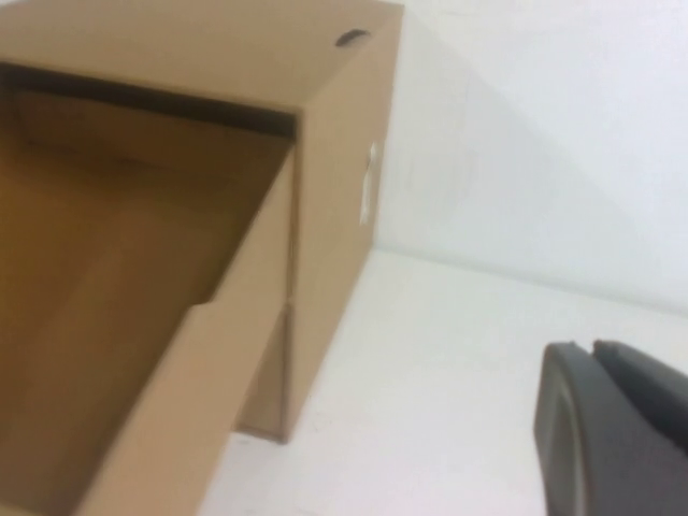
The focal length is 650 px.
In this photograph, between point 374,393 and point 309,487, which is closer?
point 309,487

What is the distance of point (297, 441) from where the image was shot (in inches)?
21.51

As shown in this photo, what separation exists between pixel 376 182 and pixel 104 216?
0.321 m

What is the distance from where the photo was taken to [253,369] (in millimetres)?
413

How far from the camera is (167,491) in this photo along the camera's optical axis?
1.023 ft

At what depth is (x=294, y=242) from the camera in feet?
1.417

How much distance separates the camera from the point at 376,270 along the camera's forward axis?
786mm

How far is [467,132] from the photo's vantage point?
28.07 inches

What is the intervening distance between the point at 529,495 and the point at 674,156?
379mm

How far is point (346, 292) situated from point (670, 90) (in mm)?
374

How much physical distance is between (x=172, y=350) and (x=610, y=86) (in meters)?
0.549

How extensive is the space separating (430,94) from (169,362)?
1.694 ft

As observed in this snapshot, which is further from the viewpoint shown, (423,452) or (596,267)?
(596,267)

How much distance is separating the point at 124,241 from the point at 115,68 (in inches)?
5.31

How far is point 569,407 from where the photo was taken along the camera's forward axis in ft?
0.240

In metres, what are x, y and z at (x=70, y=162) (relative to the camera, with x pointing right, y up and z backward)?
(-0.238, 0.092, -0.587)

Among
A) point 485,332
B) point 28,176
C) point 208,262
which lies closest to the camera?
point 208,262

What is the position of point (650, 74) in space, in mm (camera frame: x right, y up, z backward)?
(304, 184, -631)

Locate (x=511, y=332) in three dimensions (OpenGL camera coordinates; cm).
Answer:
(18.9, -7.3, -69.9)

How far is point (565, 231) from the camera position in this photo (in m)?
0.743

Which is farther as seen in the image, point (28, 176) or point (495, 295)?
point (495, 295)

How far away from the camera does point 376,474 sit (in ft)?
1.716

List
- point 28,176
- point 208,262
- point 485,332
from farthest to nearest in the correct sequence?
point 485,332
point 28,176
point 208,262
